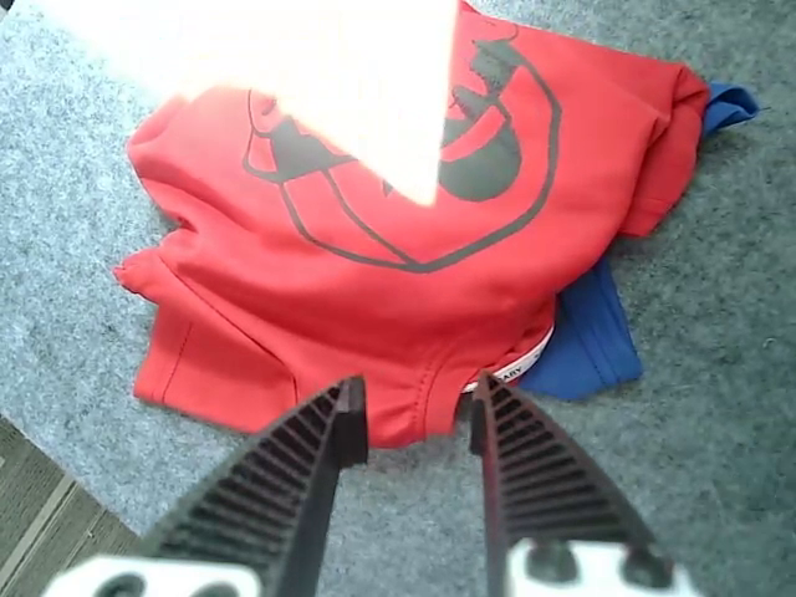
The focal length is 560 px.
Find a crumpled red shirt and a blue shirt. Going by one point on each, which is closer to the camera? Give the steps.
Crumpled red shirt: at (374, 248), depth ~ 21.7 cm
Blue shirt: at (597, 342), depth ~ 25.2 cm
Comparison: 21.7 < 25.2
Closer to the camera: crumpled red shirt
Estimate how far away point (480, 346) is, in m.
0.23
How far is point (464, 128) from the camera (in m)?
0.23
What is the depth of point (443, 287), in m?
0.22
